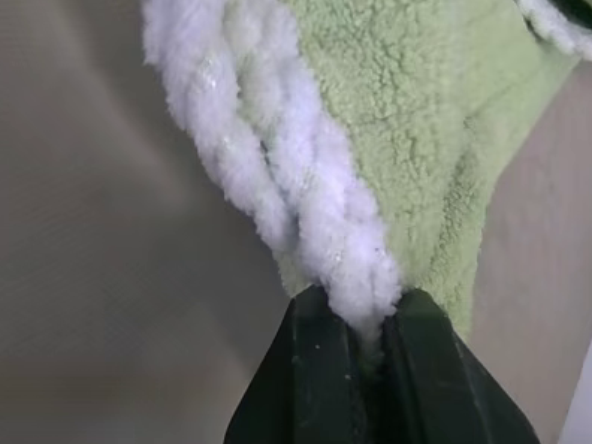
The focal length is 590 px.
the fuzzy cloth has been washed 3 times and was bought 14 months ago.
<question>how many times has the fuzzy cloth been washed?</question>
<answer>3 times</answer>
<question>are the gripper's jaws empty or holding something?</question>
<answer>they're holding the fluffy trim and some of the cloth.</answer>
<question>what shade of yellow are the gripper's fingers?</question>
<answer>they're not yellow, they're black</answer>
<question>How far from the camera would you say the bunched white edging located at (266, 162) is, in inches? A rough figure will do.</question>
<answer>3</answer>
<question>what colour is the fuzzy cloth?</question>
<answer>light green</answer>
<question>So is the spot at (133, 334) further from the camera than 7 inches, would you say? Write 1 for yes and 0 for no.</question>
<answer>0</answer>
<question>How far do you reckon the spot at (229, 69) is from the spot at (372, 44), in inches? A rough figure will do.</question>
<answer>1</answer>
